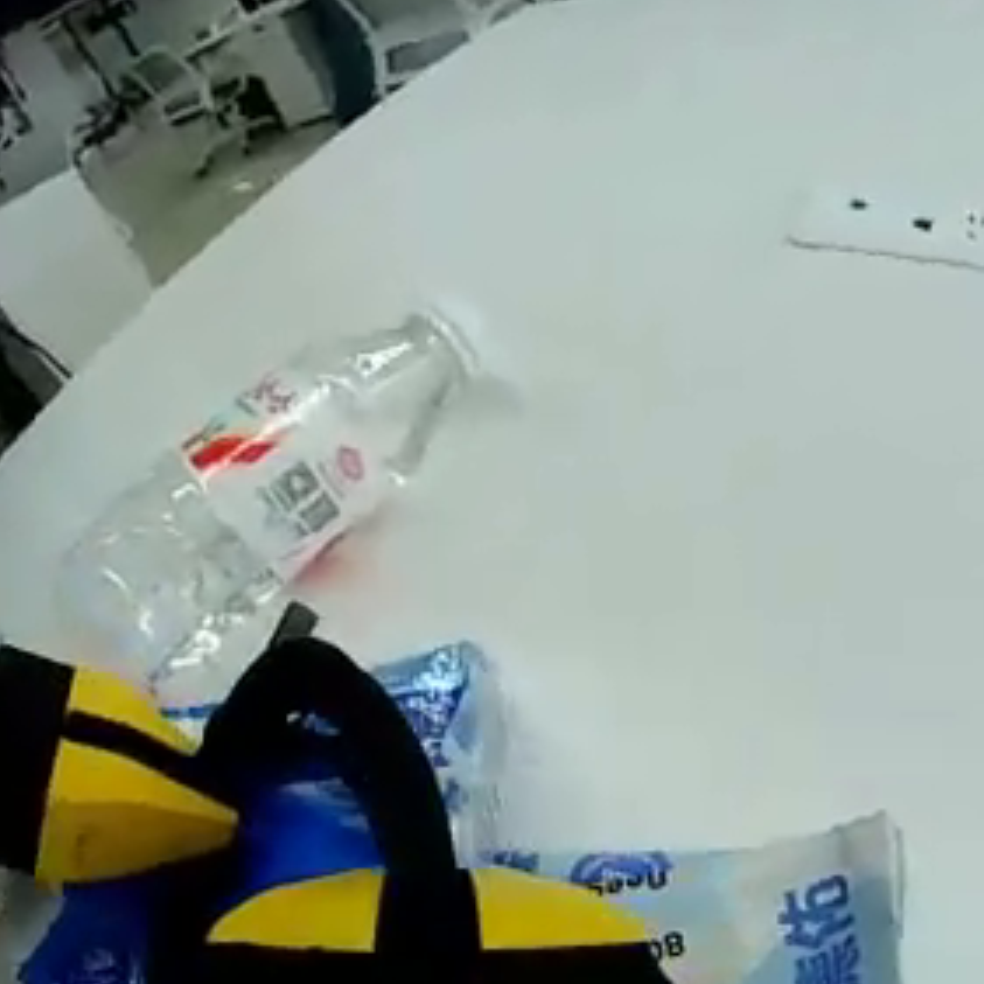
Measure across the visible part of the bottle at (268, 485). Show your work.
Physical size ≈ 5.6 cm
Endpoints: (202, 429), (332, 541)
Size in pixels = √((332 - 202)² + (541 - 429)²) = 172 px
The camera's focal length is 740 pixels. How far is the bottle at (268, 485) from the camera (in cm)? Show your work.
Depth = focal length × physical size / size in pixels = 740 × 5.6 / 172 = 24.1 cm
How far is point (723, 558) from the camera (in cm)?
19.2
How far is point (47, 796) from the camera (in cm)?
12.9
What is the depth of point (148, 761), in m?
0.163
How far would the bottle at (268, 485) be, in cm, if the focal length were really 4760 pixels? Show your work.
Depth = focal length × physical size / size in pixels = 4760 × 5.6 / 172 = 155.0 cm
